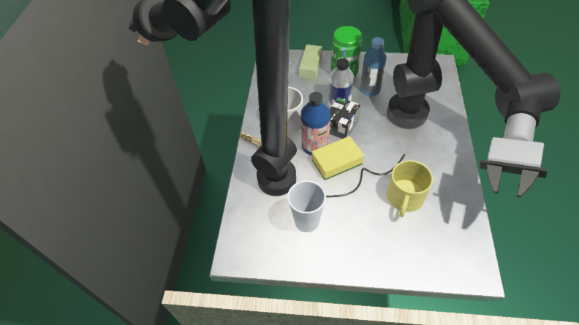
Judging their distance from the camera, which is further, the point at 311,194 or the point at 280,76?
the point at 311,194

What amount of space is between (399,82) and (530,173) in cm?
37.1

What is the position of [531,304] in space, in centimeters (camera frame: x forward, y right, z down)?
(146.2, 86.5, 50.8)

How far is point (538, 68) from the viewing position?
7.139 feet

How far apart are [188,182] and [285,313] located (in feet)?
3.627

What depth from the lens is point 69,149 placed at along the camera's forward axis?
2.859ft

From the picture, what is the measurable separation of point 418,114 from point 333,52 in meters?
0.282

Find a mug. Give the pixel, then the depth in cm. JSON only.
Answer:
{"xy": [411, 182], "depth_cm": 96.1}

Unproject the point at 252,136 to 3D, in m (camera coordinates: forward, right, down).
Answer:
(1.049, -0.094, -0.067)

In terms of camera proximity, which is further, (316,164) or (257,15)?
(316,164)

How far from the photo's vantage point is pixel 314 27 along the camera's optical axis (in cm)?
245.7

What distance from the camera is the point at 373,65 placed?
105.0 cm

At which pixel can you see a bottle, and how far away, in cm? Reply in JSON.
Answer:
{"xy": [314, 124], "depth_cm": 92.8}

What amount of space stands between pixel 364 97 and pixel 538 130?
4.106ft

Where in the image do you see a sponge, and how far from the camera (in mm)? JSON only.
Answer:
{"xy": [337, 158], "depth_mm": 971}

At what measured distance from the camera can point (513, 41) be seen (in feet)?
7.577

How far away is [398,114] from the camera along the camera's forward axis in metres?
1.047

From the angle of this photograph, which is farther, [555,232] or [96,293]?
[555,232]

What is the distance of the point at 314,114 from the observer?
0.918 metres

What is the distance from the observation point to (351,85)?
105.0 centimetres
